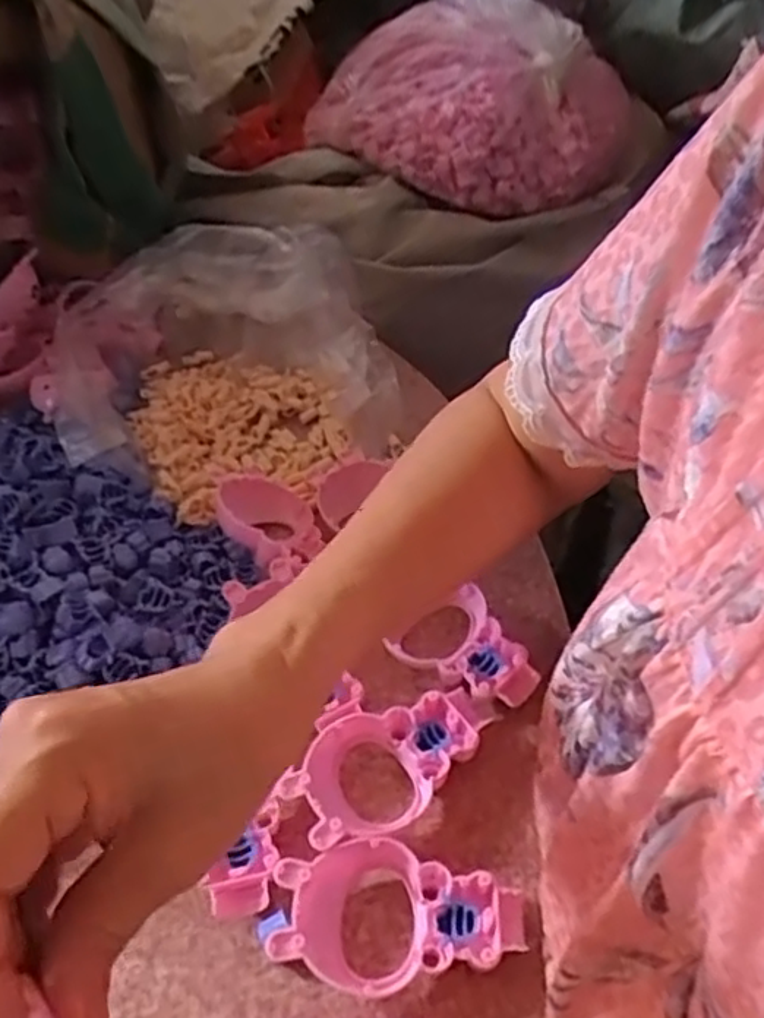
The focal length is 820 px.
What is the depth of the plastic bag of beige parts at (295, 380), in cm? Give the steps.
Opposite edges: (53, 380), (398, 380)
Physical size ≈ 24.1 cm
Size in pixels = 398 - 53 = 345 px
Depth = focal length · physical size / size in pixels = 820 · 24.1 / 345 = 57.3 cm
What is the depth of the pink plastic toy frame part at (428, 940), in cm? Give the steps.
Opposite edges: (264, 943), (524, 927)
Physical size ≈ 11.0 cm
Size in pixels = √((524 - 264)² + (943 - 927)²) = 260 px
Depth = focal length · physical size / size in pixels = 820 · 11.0 / 260 = 34.7 cm
